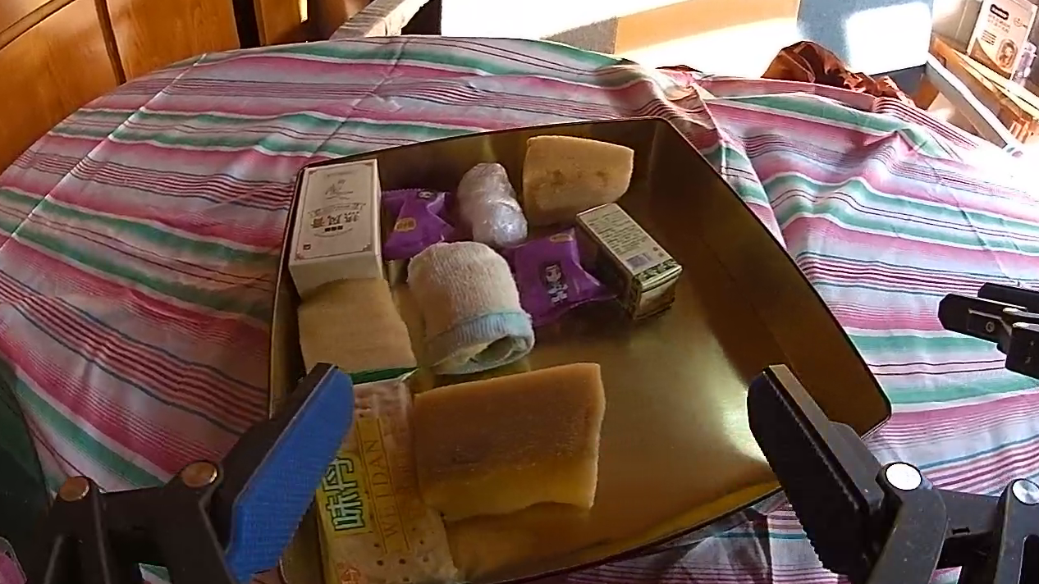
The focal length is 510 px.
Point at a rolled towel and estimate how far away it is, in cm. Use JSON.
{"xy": [471, 306], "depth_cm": 24.5}
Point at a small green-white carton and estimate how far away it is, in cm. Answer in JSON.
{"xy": [629, 261], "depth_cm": 28.8}
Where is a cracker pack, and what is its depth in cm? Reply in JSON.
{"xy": [381, 519], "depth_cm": 17.0}
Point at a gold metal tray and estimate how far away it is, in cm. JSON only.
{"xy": [758, 273], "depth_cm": 29.4}
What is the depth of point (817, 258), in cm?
34.1
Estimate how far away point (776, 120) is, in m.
0.494
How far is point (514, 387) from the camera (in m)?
0.194
